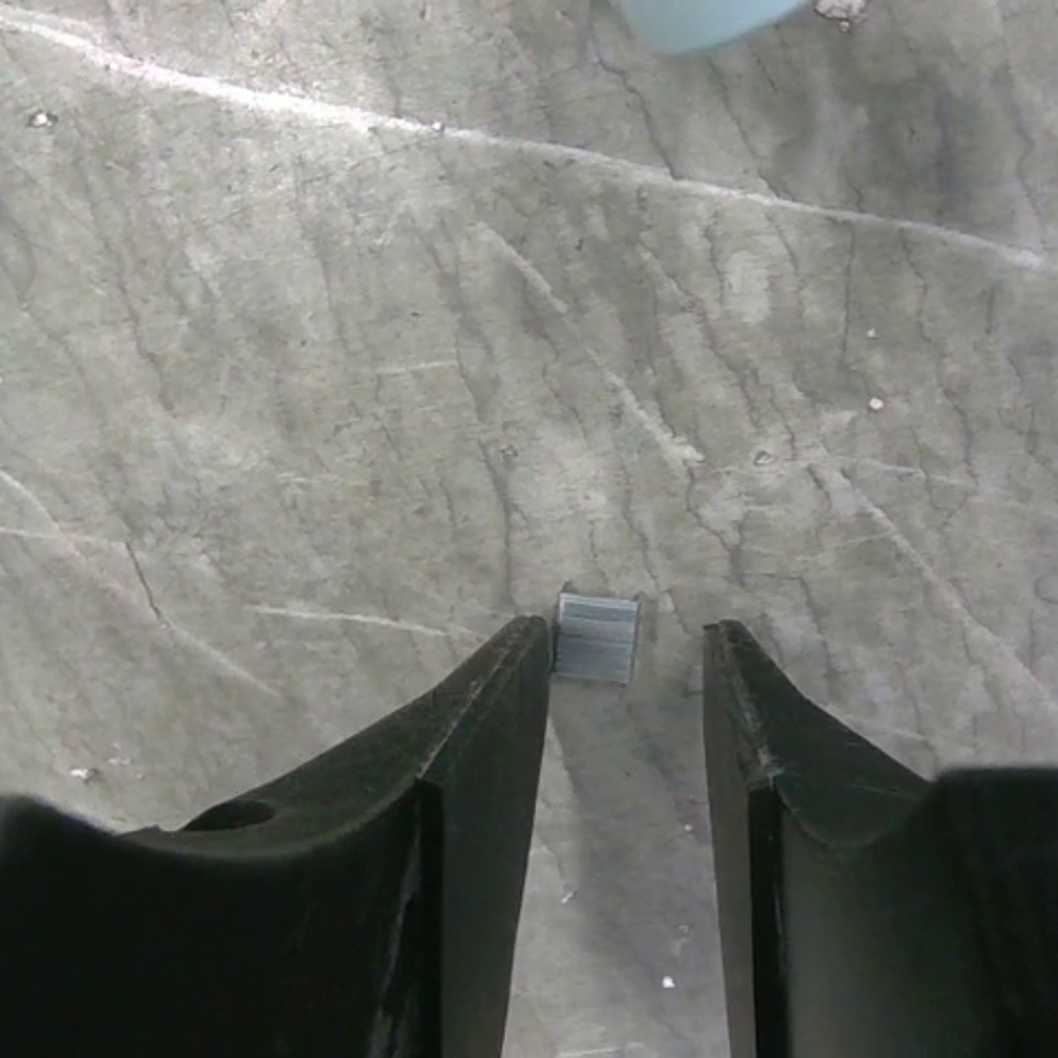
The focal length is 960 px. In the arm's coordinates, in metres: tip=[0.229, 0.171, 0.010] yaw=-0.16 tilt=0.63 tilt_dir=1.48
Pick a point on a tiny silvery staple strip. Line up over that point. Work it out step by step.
Tiny silvery staple strip: pixel (594, 633)
Going straight down, the gripper lands at: (626, 633)
Error right in the picture ≈ -0.006 m
Error up in the picture ≈ -0.001 m
Picture right, in the arm's axes = (cos(yaw), sin(yaw)) = (cos(-0.16), sin(-0.16)) = (0.987, -0.159)
Picture up, in the arm's axes = (-sin(yaw), cos(yaw)) = (0.159, 0.987)
Move = error right × picture right + error up × picture up = -0.006 × (0.987, -0.159) + (-0.001) × (0.159, 0.987) = (-0.006, 0.000) m
Target = tip + move = (0.229, 0.171) + (-0.006, 0.000) = (0.223, 0.171) m
Length of the move = √((-0.006)² + 0.000²) = 0.006 m
Lined up to begin with (within 0.02 m)? 0.006 < 0.02, so yes
